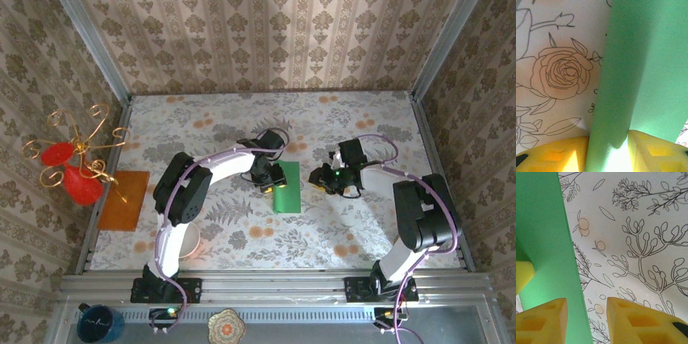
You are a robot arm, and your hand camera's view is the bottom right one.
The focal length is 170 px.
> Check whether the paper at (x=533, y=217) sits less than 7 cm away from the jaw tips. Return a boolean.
False
